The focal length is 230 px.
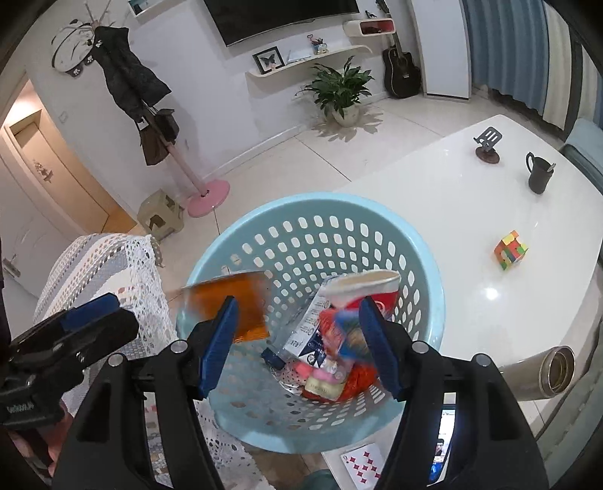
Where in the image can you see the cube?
[511,251]

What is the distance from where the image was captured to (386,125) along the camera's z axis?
1.511 meters

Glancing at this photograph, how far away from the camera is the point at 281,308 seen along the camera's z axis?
376 millimetres

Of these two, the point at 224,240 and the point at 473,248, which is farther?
the point at 473,248

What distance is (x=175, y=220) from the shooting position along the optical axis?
4.861 feet

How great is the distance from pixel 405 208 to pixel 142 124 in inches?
58.47

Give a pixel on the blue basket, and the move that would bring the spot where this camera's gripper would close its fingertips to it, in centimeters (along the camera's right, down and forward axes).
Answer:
(309,230), offset (1.0, -5.7, 17.5)

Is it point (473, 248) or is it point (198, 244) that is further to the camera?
point (198, 244)

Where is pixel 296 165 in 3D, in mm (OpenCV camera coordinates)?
(-36, -540, 1505)

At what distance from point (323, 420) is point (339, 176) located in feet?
4.202

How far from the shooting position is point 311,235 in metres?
0.310

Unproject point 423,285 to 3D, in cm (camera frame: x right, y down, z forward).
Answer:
(10.5, 3.4, 17.9)

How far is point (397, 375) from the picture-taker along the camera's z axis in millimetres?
67

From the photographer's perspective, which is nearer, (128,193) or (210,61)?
(210,61)

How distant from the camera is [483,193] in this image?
0.479 metres

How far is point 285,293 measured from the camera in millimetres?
373

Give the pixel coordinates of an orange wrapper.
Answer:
[250,300]

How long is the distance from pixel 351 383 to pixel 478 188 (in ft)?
1.927

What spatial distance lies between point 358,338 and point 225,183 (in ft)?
5.310

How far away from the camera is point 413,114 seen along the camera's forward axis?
151.4cm
